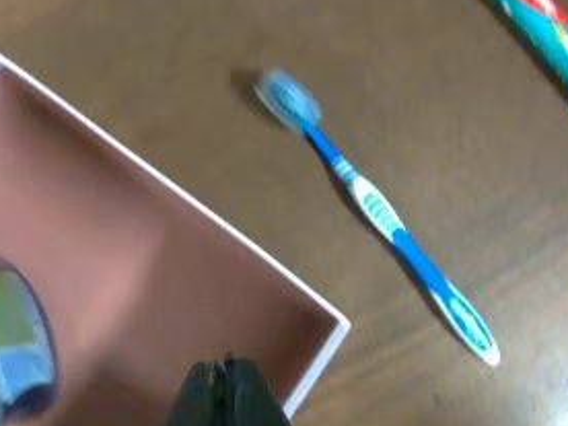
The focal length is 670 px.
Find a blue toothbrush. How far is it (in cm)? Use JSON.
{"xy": [282, 95], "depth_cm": 35.8}
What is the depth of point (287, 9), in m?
0.391
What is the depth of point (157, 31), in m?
0.388
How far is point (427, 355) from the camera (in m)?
0.348
